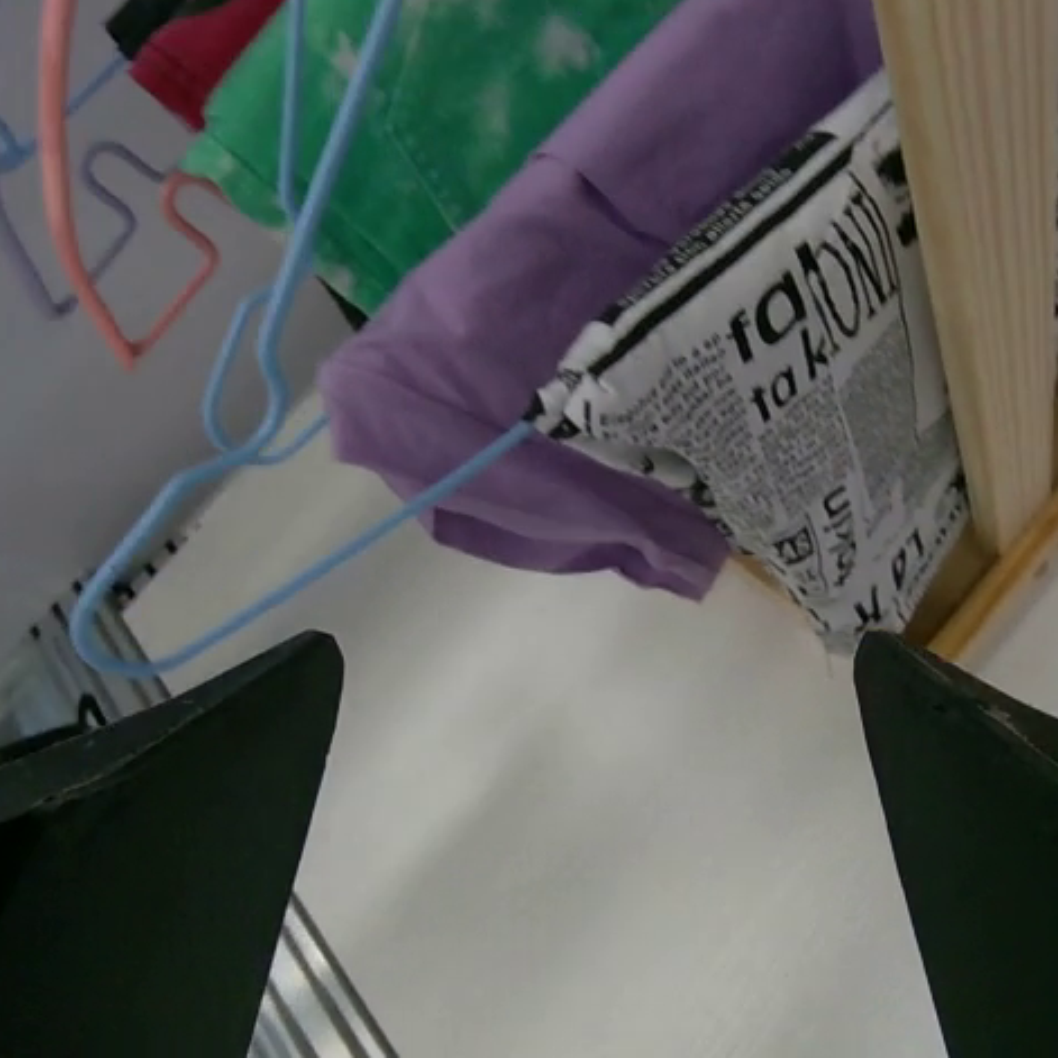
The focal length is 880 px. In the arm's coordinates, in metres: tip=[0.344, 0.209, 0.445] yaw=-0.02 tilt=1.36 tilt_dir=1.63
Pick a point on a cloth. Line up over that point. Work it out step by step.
Cloth: at (185, 59)
Where the gripper would land: (868, 878)
Offset right in the picture ≈ -0.190 m
Offset up in the picture ≈ 0.279 m
Picture right, in the arm's axes = (cos(yaw), sin(yaw)) = (cos(-0.02), sin(-0.02)) = (1.000, -0.020)
Picture up, in the arm's axes = (-sin(yaw), cos(yaw)) = (0.020, 1.000)
Move = offset right · picture right + offset up · picture up = -0.190 · (1.000, -0.020) + 0.279 · (0.020, 1.000) = (-0.184, 0.283) m
Target = tip + move = (0.344, 0.209) + (-0.184, 0.283) = (0.160, 0.492) m
Distance to move = √((-0.184)² + 0.283²) = 0.338 m
Already lined up (within 0.02 m)? 0.338 ≥ 0.02, so no
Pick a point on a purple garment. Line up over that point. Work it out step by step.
Purple garment: at (749, 59)
Where the gripper would land: (868, 878)
Offset right in the picture ≈ 0.028 m (as if seen from straight overhead; perspective puts the point's pixel left of the landing spot)
Offset up in the picture ≈ 0.235 m
Picture right, in the arm's axes = (cos(yaw), sin(yaw)) = (cos(-0.02), sin(-0.02)) = (1.000, -0.020)
Picture up, in the arm's axes = (-sin(yaw), cos(yaw)) = (0.020, 1.000)
Move = offset right · picture right + offset up · picture up = 0.028 · (1.000, -0.020) + 0.235 · (0.020, 1.000) = (0.033, 0.234) m
Target = tip + move = (0.344, 0.209) + (0.033, 0.234) = (0.377, 0.443) m
Distance to move = √(0.033² + 0.234²) = 0.236 m
Already lined up (within 0.02 m)? 0.236 ≥ 0.02, so no
